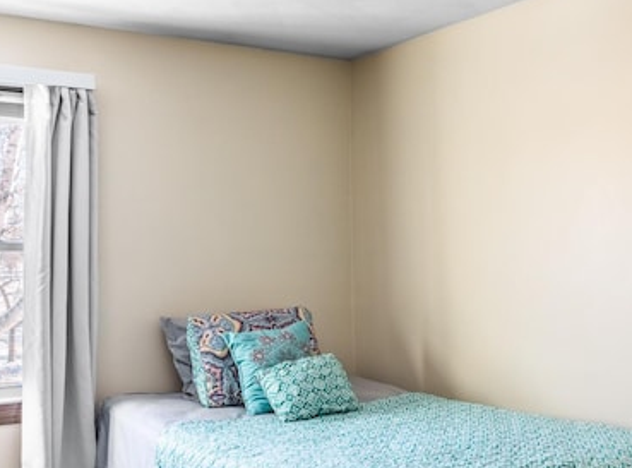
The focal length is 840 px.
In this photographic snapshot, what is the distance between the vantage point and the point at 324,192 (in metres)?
4.49

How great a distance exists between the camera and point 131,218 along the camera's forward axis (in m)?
3.91

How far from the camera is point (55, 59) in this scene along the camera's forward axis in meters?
3.77

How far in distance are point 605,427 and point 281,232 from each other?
1.95 meters

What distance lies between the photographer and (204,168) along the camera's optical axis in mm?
4112

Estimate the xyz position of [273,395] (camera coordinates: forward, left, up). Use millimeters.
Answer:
(3344, 172, -648)

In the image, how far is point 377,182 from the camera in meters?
4.42

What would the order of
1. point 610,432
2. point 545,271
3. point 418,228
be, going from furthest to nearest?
point 418,228 > point 545,271 > point 610,432

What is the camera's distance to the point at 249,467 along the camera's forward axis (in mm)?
2599

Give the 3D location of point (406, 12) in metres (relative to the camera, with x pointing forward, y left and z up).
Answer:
(3.71, -0.40, 0.96)

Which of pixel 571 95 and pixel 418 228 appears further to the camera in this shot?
pixel 418 228

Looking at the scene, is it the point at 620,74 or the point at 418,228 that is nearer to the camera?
the point at 620,74

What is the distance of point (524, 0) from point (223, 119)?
5.00 feet

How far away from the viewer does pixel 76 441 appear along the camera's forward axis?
11.9 ft

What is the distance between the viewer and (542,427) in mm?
3029

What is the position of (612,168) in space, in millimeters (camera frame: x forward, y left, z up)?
(3219, -1136, 248)

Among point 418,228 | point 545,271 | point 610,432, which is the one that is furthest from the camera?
point 418,228

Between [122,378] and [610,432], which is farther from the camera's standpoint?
[122,378]

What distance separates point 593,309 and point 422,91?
1.43m

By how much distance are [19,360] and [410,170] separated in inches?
81.0

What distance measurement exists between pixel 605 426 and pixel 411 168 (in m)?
1.64

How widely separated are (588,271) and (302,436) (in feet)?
4.29

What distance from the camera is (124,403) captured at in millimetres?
3630
